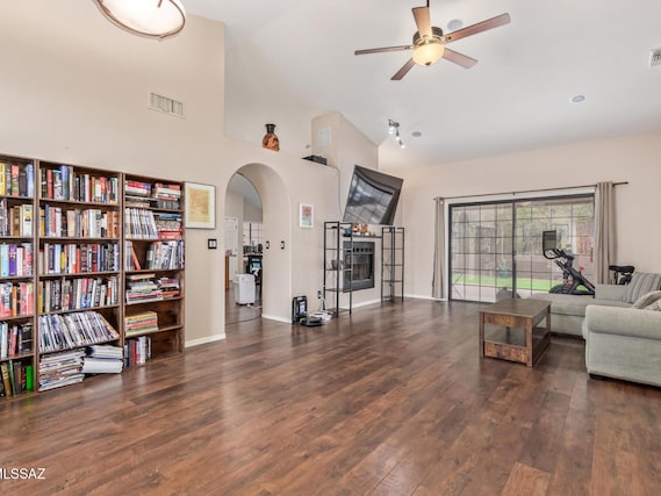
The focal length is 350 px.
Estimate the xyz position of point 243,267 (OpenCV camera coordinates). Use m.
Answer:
(-2.55, 0.57, 10.11)

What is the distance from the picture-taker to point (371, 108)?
5820 mm

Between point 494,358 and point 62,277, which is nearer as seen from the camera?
point 62,277

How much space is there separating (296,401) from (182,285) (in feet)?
6.19

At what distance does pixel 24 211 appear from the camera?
8.83 ft

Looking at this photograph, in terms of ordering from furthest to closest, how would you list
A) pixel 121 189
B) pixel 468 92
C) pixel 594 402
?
pixel 468 92 → pixel 121 189 → pixel 594 402

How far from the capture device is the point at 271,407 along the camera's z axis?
2.53 meters

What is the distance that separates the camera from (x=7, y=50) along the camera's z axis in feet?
8.92

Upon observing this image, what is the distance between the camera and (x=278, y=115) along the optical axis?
20.4 ft

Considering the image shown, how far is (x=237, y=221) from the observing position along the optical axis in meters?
10.0

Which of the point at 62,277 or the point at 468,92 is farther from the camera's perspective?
the point at 468,92

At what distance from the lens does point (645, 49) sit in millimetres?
4002

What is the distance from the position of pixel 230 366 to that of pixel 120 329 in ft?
3.58

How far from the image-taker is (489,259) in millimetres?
7254

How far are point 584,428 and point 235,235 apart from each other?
892 centimetres

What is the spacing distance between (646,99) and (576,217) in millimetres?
2094

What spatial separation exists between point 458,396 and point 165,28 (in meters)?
3.31

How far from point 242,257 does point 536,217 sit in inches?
288

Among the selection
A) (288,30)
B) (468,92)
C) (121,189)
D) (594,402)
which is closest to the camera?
(594,402)

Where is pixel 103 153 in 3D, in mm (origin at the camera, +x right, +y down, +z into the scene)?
(-2168, -899, 3270)

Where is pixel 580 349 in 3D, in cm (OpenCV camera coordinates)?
(284, 115, 412)

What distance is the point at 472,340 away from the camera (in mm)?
4397

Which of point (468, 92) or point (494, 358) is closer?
point (494, 358)
